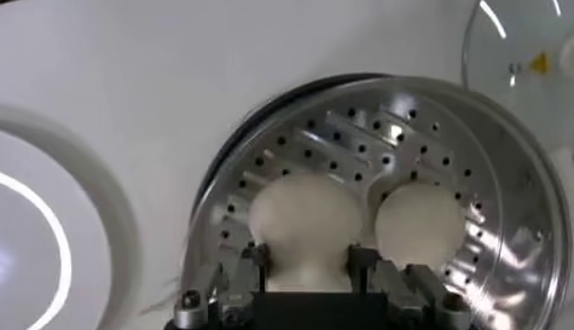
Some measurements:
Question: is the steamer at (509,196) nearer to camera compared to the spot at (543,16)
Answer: Yes.

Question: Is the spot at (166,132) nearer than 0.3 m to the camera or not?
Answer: No.

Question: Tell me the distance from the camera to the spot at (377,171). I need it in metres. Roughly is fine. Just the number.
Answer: 0.35

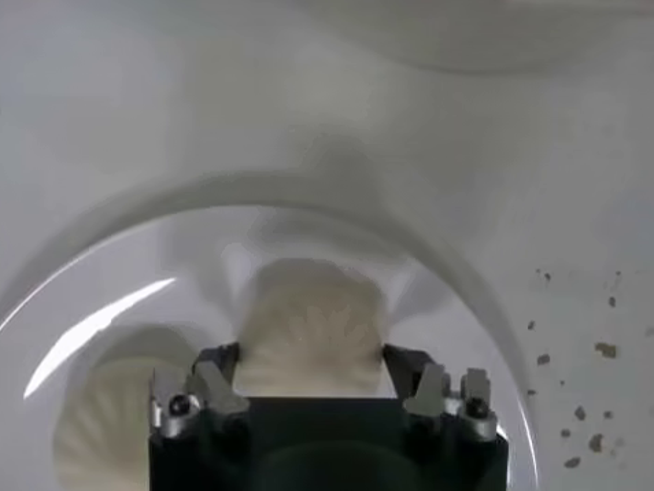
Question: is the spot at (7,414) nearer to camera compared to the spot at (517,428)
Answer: Yes.

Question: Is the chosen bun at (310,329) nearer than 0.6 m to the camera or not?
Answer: Yes.

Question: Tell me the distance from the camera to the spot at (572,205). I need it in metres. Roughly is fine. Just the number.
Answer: 0.29

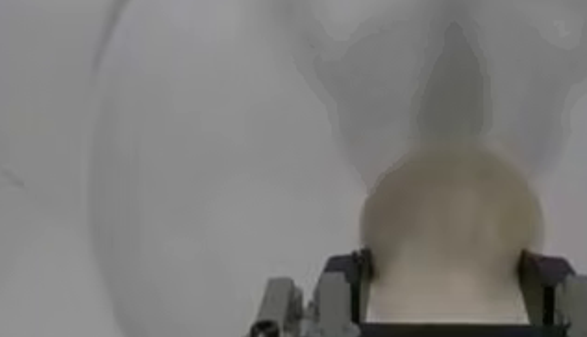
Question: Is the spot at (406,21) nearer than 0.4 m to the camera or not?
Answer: Yes.

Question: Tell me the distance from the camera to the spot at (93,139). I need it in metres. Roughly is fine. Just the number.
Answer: 0.27

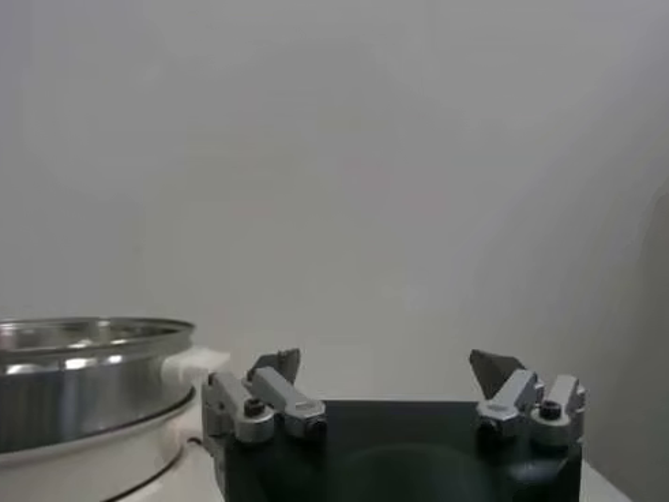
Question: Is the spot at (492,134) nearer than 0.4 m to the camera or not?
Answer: No.

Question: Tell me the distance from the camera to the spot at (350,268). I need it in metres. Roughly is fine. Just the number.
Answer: 0.76

